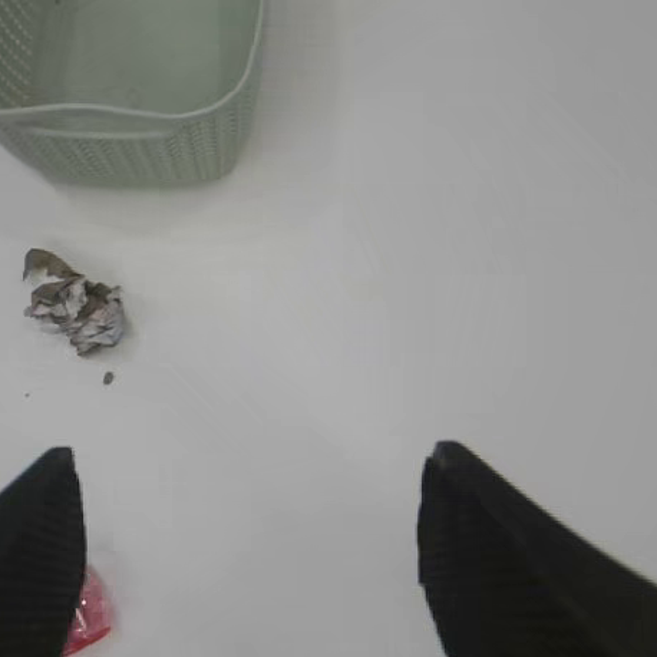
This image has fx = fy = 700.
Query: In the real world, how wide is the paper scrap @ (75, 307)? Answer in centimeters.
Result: 3.2 centimeters
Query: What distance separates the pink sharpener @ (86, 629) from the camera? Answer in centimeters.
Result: 32.1 centimeters
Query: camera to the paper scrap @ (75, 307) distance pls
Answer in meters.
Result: 0.368 meters
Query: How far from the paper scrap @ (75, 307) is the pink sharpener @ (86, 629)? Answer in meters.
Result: 0.155 meters
